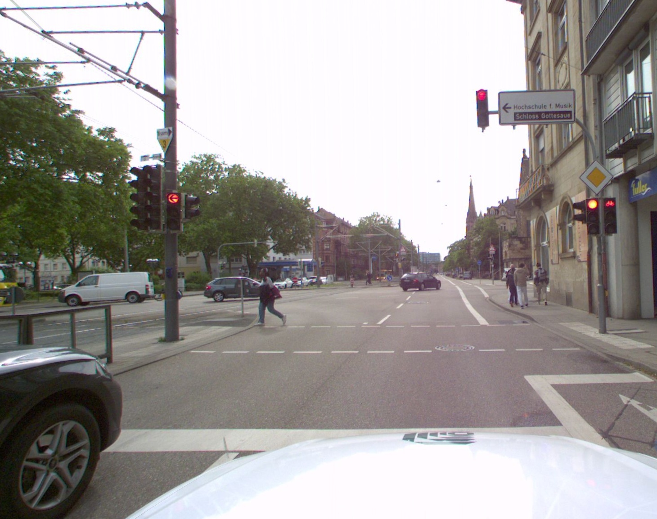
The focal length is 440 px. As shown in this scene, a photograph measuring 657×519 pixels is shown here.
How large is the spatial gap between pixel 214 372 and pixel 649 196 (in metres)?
11.4

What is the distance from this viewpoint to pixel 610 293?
36.0ft

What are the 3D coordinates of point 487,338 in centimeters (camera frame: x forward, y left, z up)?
(889, -342, -170)

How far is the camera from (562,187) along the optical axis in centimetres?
1476

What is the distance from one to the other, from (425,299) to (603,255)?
43.2 ft

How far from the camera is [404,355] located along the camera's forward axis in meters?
7.68

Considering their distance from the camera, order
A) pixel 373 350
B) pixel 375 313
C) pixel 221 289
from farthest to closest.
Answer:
pixel 221 289 > pixel 375 313 > pixel 373 350

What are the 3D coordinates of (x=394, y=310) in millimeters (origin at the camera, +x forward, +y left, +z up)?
(17207, -2713, -2015)

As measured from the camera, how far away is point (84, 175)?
47.3 meters

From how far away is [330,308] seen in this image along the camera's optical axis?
19.0m

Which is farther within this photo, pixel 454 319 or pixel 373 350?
pixel 454 319

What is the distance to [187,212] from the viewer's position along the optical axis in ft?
34.8

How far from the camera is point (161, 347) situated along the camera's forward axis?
971 centimetres

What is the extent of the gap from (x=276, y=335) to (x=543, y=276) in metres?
10.9

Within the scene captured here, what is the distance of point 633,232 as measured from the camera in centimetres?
1035

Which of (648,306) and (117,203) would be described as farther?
(117,203)

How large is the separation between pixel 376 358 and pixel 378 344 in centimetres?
140

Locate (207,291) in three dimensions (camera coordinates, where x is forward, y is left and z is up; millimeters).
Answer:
(27429, 6510, -1843)

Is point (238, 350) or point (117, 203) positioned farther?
point (117, 203)

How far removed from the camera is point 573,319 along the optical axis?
11127mm

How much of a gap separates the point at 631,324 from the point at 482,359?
559cm

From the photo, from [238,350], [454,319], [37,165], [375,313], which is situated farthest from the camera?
[37,165]

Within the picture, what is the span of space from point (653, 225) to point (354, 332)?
8.69 metres
